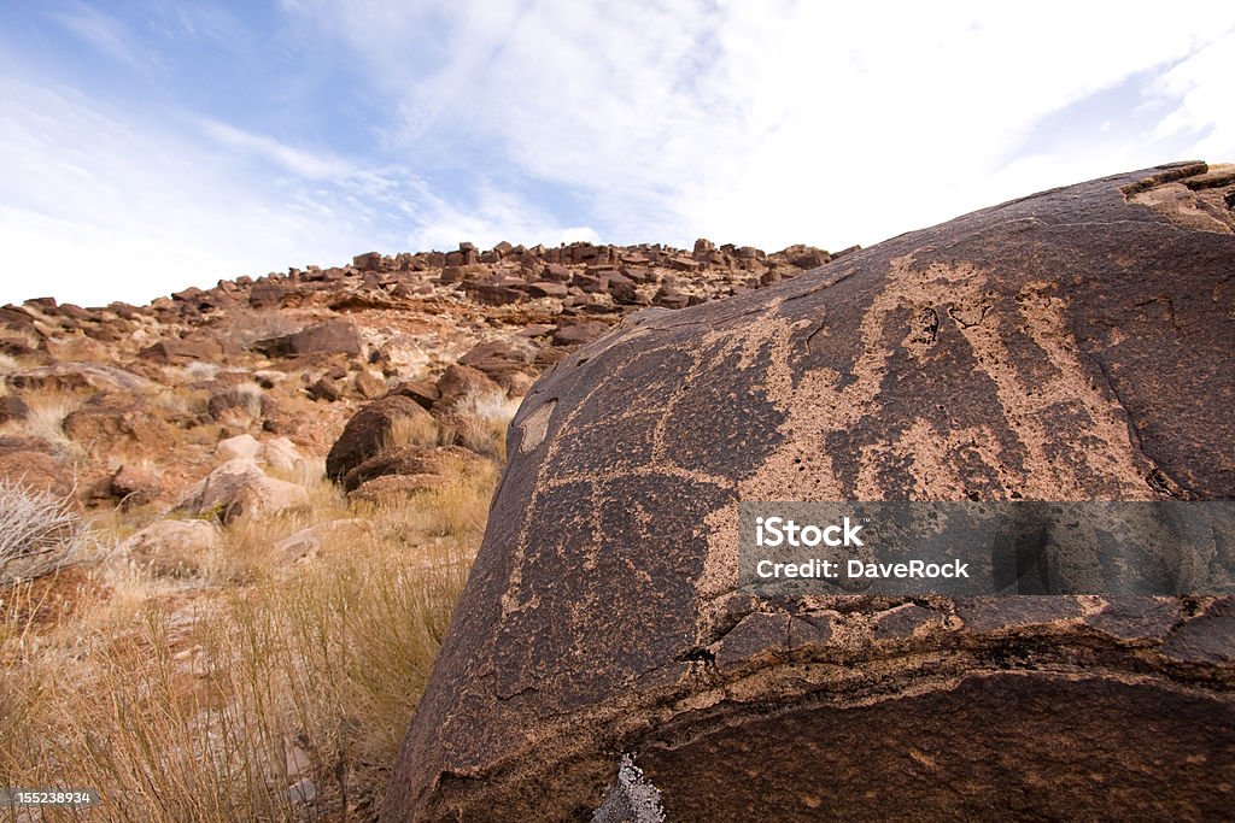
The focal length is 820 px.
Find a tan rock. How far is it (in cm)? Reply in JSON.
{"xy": [174, 547], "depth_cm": 402.7}
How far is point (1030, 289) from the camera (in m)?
1.839
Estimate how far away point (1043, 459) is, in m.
1.676
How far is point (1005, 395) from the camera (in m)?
1.738
